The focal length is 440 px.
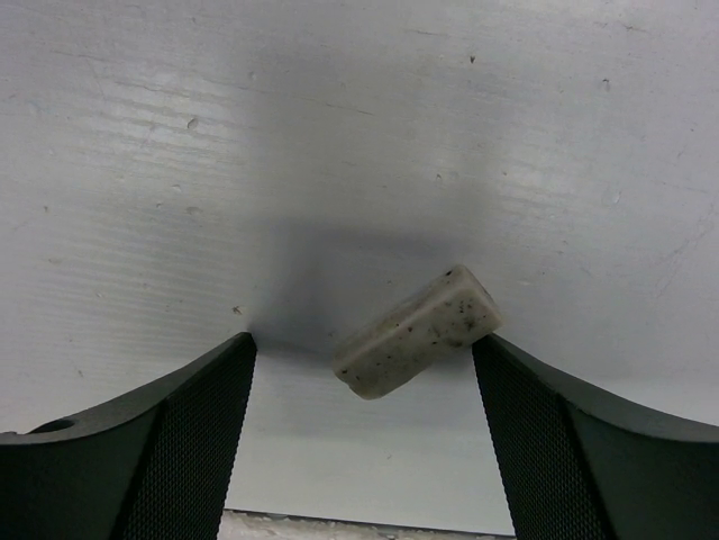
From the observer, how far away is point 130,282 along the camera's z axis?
139mm

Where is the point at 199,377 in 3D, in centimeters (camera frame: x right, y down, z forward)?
(-3.9, 2.3, 10.1)

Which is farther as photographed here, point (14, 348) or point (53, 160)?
point (14, 348)

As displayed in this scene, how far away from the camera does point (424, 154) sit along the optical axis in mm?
118

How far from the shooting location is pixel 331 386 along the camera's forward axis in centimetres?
16.2

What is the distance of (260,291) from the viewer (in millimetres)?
141

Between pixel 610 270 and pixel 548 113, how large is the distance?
5.5 cm

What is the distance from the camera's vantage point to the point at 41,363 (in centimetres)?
15.7

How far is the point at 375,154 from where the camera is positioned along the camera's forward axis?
0.118 metres

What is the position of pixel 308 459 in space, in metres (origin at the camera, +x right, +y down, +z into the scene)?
(-0.025, 0.076, 0.183)

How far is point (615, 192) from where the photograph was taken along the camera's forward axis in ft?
0.405

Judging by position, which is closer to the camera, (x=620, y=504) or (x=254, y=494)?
(x=620, y=504)

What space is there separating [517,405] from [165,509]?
78 mm

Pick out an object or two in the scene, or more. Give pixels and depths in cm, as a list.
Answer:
- speckled beige eraser (418,331): 13.7 cm

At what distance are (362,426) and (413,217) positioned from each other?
8.9 cm

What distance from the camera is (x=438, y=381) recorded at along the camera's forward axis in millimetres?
160

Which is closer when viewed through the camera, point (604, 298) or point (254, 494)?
point (604, 298)

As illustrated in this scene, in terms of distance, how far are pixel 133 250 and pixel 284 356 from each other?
59 millimetres
